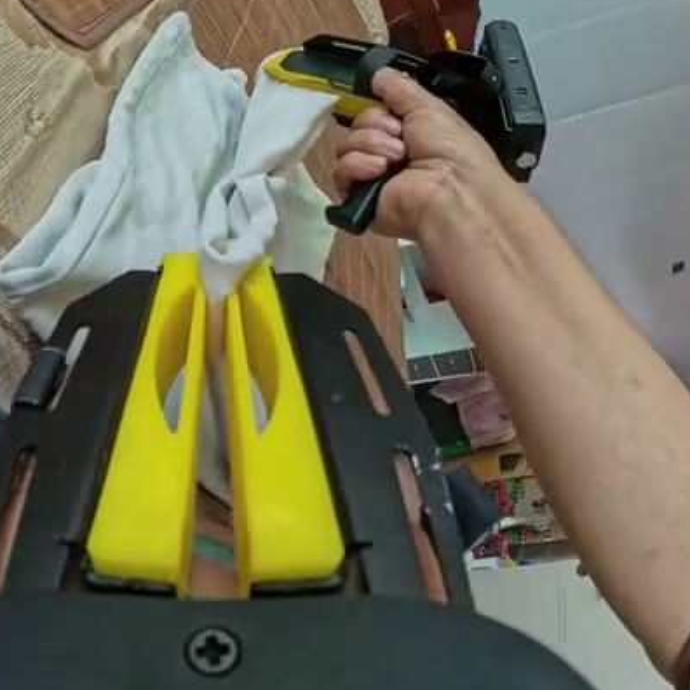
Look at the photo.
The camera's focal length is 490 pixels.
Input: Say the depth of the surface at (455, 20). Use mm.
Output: 2524 mm.
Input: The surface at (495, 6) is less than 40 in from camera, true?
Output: no
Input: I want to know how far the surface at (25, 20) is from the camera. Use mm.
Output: Maybe 225 mm.
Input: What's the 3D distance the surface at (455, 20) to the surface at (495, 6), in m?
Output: Estimated: 0.323 m.
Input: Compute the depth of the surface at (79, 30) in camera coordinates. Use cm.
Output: Depth: 29.2 cm.
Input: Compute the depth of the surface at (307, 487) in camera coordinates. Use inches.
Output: The surface at (307, 487) sits about 3.0 in away.
